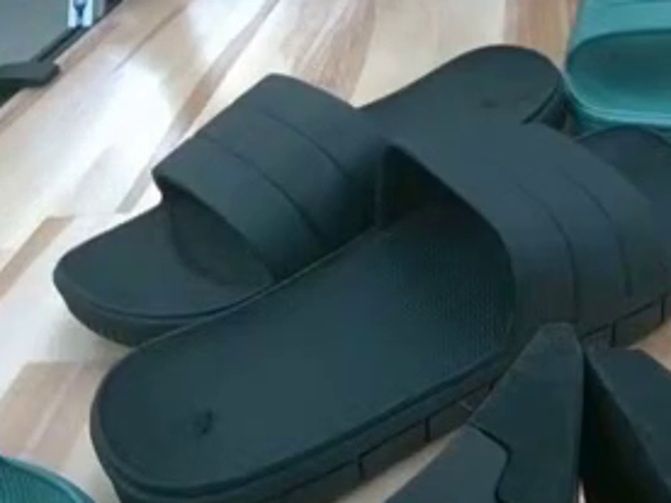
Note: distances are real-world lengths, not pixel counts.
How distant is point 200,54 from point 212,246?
0.275 meters

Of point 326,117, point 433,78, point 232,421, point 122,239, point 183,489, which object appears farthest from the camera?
point 433,78

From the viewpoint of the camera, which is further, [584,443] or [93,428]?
[93,428]

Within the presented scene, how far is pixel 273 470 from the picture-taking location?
22.8 centimetres

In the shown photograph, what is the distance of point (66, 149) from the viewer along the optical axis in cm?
48.1

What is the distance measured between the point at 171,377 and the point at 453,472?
0.212 meters

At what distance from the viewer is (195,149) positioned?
13.15 inches

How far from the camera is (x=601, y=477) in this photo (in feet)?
0.273

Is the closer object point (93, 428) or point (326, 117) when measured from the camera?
point (93, 428)

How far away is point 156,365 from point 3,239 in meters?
0.177

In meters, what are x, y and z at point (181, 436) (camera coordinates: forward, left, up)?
(0.249, 0.044, -0.054)

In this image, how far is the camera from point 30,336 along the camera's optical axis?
0.345 m

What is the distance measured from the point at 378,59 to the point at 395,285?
266 mm

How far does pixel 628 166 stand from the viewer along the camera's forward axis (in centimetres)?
30.6

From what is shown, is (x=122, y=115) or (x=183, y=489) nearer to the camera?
(x=183, y=489)

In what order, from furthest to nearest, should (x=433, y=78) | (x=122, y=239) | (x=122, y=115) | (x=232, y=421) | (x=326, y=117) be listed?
(x=122, y=115), (x=433, y=78), (x=122, y=239), (x=326, y=117), (x=232, y=421)

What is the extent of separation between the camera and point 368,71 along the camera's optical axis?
493 mm

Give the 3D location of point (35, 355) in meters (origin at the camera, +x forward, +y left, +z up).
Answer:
(0.335, 0.112, -0.040)

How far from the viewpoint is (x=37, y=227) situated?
415mm

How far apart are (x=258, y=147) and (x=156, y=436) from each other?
120 millimetres

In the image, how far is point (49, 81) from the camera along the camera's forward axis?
22.50 inches

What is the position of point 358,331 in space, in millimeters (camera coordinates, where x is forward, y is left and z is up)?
(267, -9, -26)

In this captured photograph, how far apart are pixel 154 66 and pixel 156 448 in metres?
0.372
